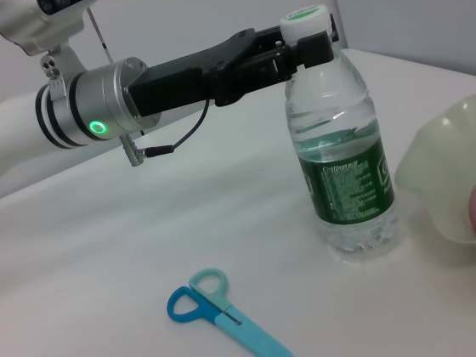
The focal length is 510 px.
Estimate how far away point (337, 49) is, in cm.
33.7
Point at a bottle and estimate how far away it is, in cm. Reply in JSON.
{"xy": [333, 127], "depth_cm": 34.0}
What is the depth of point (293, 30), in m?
0.325
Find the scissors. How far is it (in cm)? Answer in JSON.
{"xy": [214, 308], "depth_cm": 37.3}
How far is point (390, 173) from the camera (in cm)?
45.8
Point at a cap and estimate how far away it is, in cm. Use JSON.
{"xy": [310, 20], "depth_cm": 31.7}
